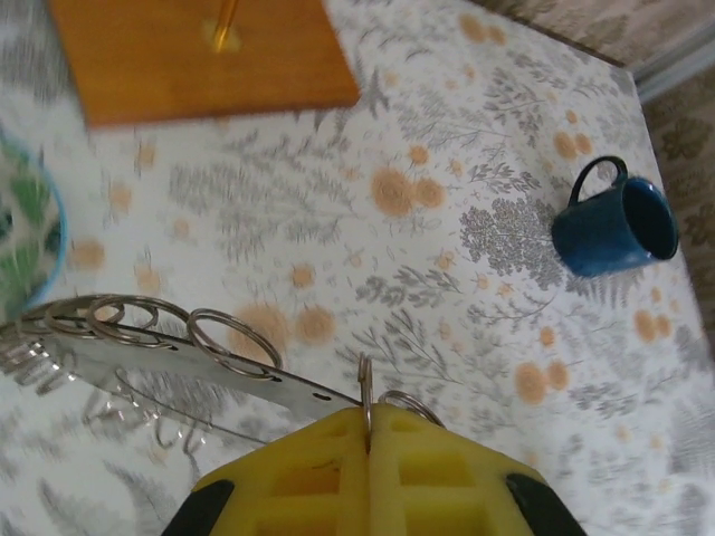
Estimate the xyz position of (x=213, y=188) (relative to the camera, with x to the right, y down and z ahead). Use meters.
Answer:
(-0.106, -0.058, 0.312)

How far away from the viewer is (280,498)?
60mm

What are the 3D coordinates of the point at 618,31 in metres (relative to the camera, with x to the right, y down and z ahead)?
(0.366, -0.337, 0.613)

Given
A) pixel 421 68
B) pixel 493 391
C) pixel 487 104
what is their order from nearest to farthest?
pixel 493 391 → pixel 421 68 → pixel 487 104

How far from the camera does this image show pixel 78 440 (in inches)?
9.37

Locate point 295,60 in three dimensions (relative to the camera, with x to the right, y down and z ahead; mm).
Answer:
(-54, -170, 353)

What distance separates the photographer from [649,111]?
710mm

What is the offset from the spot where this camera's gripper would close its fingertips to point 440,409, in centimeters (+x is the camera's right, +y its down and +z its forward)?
(6.3, 8.0, 26.0)

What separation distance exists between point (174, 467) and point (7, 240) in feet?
0.519

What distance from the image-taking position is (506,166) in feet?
1.550

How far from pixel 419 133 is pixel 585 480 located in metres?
0.368

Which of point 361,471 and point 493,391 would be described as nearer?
point 361,471

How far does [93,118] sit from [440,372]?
1.018 feet

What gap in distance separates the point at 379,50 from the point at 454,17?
137mm

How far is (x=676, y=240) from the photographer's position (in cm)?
43.3

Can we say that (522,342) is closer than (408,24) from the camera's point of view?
Yes

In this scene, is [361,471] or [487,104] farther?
[487,104]

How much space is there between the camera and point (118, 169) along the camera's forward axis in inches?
11.21

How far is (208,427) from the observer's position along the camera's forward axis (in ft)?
0.886

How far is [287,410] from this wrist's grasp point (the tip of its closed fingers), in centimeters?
21.8

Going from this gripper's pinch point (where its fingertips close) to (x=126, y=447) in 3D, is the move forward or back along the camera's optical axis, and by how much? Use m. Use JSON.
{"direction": "forward", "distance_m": 0.154}

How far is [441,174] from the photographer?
0.423m

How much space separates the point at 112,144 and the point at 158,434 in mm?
189

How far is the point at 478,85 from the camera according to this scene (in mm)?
487

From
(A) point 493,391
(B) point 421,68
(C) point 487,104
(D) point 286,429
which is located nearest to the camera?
(D) point 286,429

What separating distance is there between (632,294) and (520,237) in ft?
0.621

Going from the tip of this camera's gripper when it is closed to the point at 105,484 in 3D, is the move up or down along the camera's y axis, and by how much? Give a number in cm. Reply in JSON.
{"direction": "down", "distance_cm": 8.5}
